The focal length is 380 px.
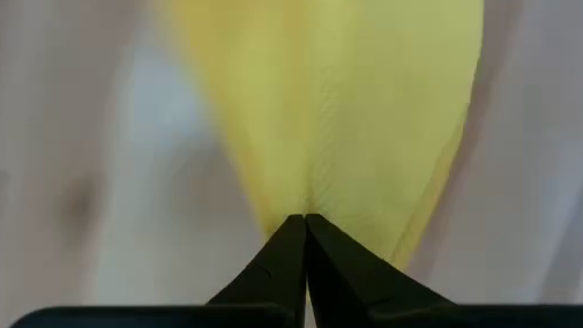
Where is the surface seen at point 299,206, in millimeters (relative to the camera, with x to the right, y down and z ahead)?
(2, 14, 127)

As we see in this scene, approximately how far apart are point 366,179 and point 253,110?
47mm

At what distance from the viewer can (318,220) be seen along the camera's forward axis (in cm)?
10.2

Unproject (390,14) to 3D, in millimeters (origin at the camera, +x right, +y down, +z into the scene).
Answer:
(34, -51, 130)

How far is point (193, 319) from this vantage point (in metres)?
0.034

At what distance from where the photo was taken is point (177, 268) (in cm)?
14.7

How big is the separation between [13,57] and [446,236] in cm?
17.8

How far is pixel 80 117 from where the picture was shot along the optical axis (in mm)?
137

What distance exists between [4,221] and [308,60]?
137mm

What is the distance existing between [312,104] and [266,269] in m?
0.073

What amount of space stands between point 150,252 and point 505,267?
0.452 feet

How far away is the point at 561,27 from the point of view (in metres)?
0.134

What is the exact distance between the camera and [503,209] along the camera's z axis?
144mm

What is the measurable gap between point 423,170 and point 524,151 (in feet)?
0.122

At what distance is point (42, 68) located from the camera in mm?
135

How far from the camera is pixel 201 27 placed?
13.1 cm

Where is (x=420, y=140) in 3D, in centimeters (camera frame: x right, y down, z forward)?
(4.6, -0.9, 13.8)

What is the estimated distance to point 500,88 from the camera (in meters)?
0.137
